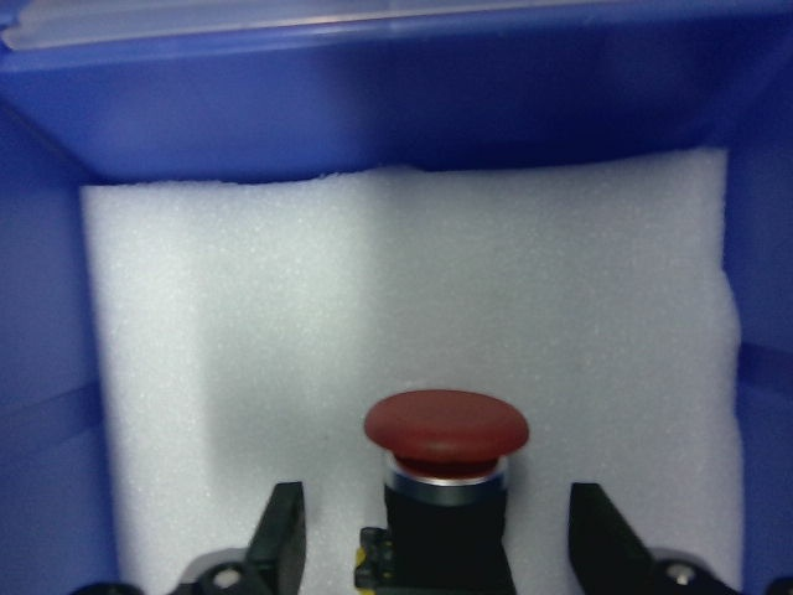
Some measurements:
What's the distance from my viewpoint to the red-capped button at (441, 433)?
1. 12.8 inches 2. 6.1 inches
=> 2.
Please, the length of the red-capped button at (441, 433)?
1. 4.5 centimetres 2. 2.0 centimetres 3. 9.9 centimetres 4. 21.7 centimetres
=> 1.
